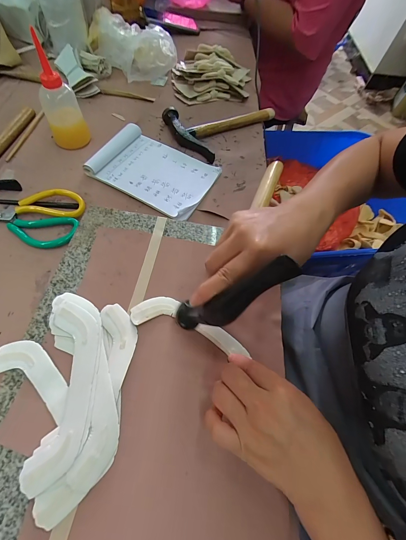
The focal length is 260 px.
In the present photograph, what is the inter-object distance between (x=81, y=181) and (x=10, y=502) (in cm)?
42.0

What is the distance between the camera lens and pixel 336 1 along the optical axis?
0.648 meters

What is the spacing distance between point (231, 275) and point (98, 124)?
1.634ft

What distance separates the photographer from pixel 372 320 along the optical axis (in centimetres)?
22.1

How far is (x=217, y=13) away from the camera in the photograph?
791mm

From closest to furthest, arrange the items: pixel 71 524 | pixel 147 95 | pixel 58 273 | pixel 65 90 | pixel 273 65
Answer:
pixel 71 524, pixel 58 273, pixel 65 90, pixel 147 95, pixel 273 65

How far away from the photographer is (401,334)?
20.3 cm

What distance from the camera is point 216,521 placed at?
0.785 feet

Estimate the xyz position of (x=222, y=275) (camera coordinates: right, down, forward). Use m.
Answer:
(0.016, 0.004, 0.226)

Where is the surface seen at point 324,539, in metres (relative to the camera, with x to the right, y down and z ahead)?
(0.087, 0.196, 0.201)

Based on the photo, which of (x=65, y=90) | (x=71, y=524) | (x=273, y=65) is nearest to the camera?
(x=71, y=524)

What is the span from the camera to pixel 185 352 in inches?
11.69

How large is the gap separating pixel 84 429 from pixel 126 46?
73.8 cm

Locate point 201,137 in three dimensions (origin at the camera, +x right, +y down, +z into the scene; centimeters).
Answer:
(-0.4, -27.0, 50.3)

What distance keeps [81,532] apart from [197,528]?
0.099 meters

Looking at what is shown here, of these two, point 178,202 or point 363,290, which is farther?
point 178,202

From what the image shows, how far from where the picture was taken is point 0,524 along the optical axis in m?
0.220

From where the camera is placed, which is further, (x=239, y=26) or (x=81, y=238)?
(x=239, y=26)

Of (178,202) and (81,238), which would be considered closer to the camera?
(81,238)

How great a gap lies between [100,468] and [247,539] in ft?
0.469

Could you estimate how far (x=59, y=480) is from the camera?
0.755 ft

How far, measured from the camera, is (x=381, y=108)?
2.116m

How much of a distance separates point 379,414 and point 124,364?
0.753 feet
